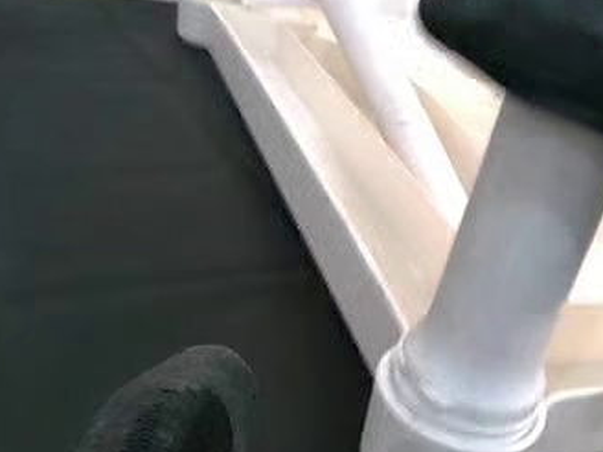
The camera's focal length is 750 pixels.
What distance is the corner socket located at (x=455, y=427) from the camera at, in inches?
The corner socket located at (x=455, y=427) sits about 8.5 inches away.
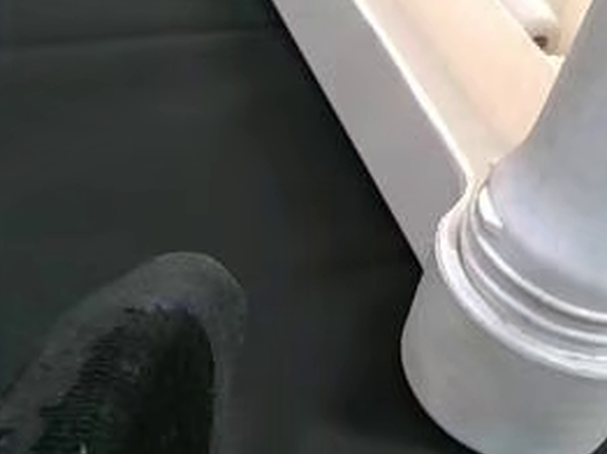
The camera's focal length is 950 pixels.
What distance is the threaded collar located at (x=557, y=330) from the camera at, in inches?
The threaded collar located at (x=557, y=330) sits about 7.4 inches away.
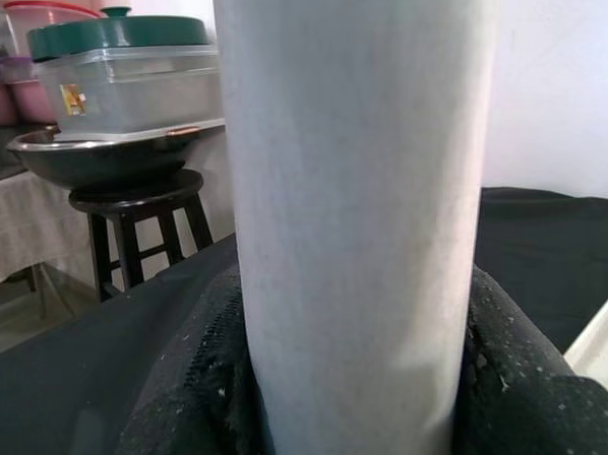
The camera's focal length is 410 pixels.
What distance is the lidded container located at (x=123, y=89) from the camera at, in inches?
The lidded container located at (x=123, y=89) sits about 28.7 inches away.
